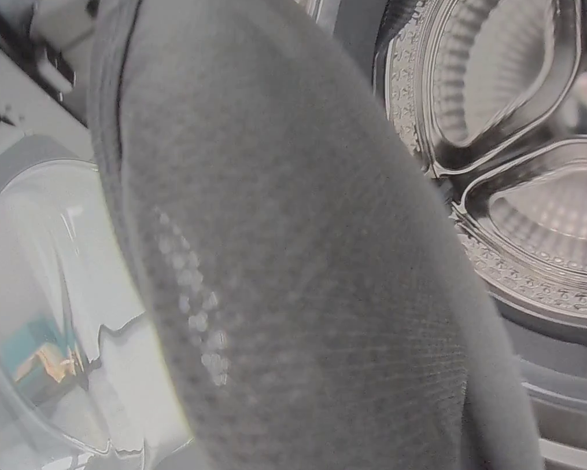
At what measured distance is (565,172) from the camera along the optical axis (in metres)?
0.285

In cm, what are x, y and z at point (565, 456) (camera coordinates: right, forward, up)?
(19.3, 12.1, -16.1)

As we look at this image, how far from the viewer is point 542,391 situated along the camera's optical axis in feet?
0.435

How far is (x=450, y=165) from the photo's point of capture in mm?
428

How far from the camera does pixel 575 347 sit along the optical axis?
136mm

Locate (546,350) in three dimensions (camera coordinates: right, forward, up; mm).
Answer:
(170, 147, -75)

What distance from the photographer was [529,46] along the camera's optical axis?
0.279 m

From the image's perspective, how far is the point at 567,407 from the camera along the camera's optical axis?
0.118 m

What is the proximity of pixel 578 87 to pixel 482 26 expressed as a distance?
0.524 ft

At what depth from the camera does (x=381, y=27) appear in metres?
0.187

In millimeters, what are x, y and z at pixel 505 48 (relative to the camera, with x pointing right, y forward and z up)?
(256, 308, 263)

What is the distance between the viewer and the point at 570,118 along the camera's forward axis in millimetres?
258

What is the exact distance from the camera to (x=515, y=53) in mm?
298
